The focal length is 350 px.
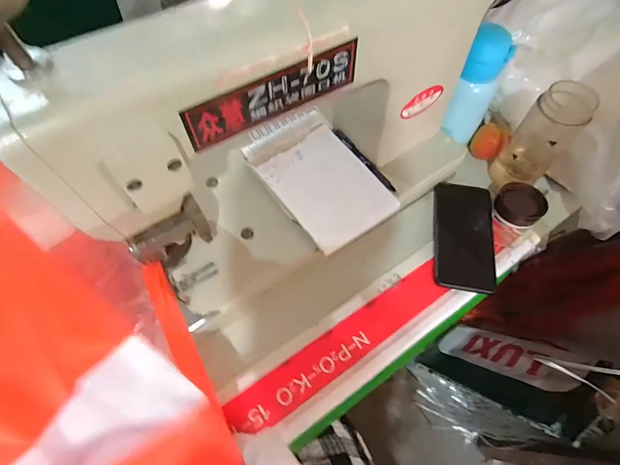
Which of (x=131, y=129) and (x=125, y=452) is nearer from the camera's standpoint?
(x=131, y=129)

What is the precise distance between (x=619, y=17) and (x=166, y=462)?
2.675ft

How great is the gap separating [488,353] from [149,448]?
2.941ft

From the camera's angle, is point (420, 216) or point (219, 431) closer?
point (219, 431)

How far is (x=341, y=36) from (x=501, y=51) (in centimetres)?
27.2

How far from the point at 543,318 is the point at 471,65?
803 mm

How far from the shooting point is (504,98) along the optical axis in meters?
0.534

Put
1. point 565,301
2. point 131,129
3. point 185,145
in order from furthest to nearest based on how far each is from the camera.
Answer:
point 565,301, point 185,145, point 131,129

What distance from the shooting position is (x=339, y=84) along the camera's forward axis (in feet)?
1.084

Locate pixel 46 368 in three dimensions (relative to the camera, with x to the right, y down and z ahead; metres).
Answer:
(-0.227, 0.117, 0.302)

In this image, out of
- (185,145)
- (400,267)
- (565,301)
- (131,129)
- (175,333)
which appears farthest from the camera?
(565,301)

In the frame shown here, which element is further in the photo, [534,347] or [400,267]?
[534,347]

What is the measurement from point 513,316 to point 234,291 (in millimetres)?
968

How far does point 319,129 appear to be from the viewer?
51.0cm

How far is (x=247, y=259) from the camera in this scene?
1.431 feet

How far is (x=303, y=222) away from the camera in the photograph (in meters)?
0.450

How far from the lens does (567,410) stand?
66.2cm

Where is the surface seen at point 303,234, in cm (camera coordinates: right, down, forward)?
(-0.8, 0.3, 44.4)

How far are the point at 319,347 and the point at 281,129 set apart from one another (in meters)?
0.305

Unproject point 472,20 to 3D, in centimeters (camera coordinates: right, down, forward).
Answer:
(17.9, -23.4, 38.5)

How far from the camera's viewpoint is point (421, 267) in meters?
0.477

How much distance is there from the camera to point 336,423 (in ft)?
1.686

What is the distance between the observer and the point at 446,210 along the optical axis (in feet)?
2.190
